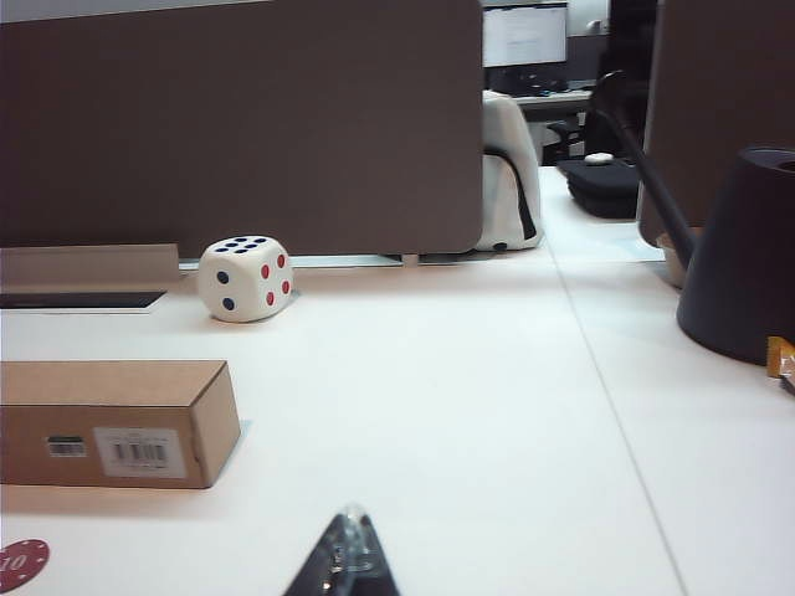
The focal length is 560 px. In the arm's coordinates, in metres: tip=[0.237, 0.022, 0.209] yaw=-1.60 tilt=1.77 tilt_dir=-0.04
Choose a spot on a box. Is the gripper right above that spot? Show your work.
Box: at (116, 424)
Where the gripper would land: below the picture
Offset right in the picture ≈ -0.197 m
Offset up in the picture ≈ 0.247 m
Picture right, in the arm's axes = (cos(yaw), sin(yaw)) = (cos(-1.60), sin(-1.60)) = (-0.029, -1.000)
Picture up, in the arm's axes = (-sin(yaw), cos(yaw)) = (1.000, -0.029)
Move = offset right × picture right + offset up × picture up = -0.197 × (-0.029, -1.000) + 0.247 × (1.000, -0.029) = (0.253, 0.190) m
Target = tip + move = (0.237, 0.022) + (0.253, 0.190) = (0.490, 0.212) m
Distance to move = √(0.253² + 0.190²) = 0.316 m
Lined up (within 0.02 m)? 0.316 ≥ 0.02, so no
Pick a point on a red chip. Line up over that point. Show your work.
Red chip: at (21, 565)
Where the gripper would land: below the picture
Offset right in the picture ≈ -0.234 m
Offset up in the picture ≈ 0.179 m
Picture right, in the arm's axes = (cos(yaw), sin(yaw)) = (cos(-1.60), sin(-1.60)) = (-0.029, -1.000)
Picture up, in the arm's axes = (-sin(yaw), cos(yaw)) = (1.000, -0.029)
Move = offset right × picture right + offset up × picture up = -0.234 × (-0.029, -1.000) + 0.179 × (1.000, -0.029) = (0.186, 0.229) m
Target = tip + move = (0.237, 0.022) + (0.186, 0.229) = (0.423, 0.251) m
Distance to move = √(0.186² + 0.229²) = 0.295 m
Already lined up (within 0.02 m)? 0.295 ≥ 0.02, so no
